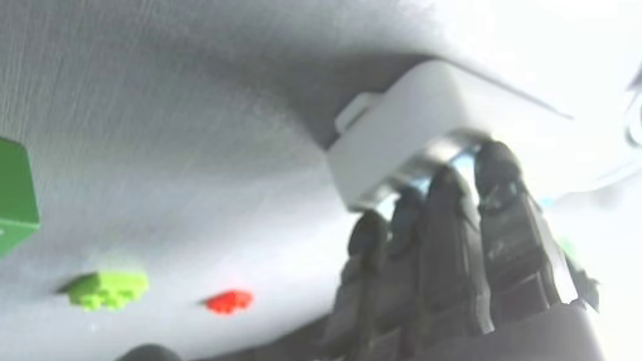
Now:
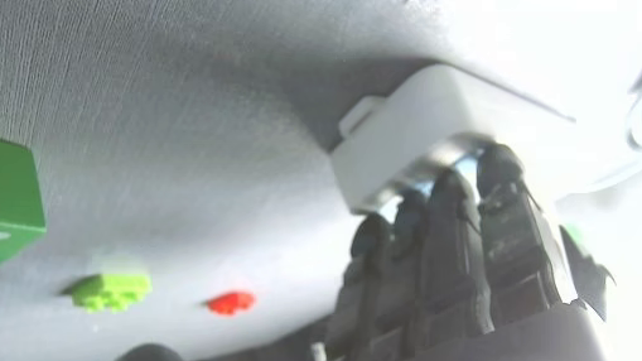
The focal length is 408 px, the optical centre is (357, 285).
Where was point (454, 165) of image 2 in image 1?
[451, 162]
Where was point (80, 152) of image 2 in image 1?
[74, 148]
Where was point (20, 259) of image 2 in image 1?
[16, 257]
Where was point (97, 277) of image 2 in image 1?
[94, 275]
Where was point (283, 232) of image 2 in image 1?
[280, 231]
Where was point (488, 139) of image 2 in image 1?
[485, 135]
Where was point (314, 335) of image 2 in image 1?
[314, 334]
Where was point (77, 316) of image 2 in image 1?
[74, 314]
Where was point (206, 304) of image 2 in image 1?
[204, 303]
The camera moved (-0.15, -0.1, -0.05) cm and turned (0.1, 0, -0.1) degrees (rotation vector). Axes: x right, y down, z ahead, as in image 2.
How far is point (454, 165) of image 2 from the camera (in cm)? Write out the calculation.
In image 1: (451, 162)
Lens distortion: small
Corrected for the turn = (451, 162) rotated by (-0.1, 0, 0.1) degrees = (451, 163)
Shift in x = 451 - 454 = -3 px, too small to triangulate
Depth by eye ≈ 14.8 cm
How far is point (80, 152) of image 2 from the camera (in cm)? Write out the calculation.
In image 1: (74, 148)
Lens distortion: small
Corrected for the turn = (74, 148) rotated by (-0.1, 0, 0.1) degrees = (74, 148)
Shift in x = 74 - 80 = -6 px, too small to triangulate
Depth by eye ≈ 13.6 cm
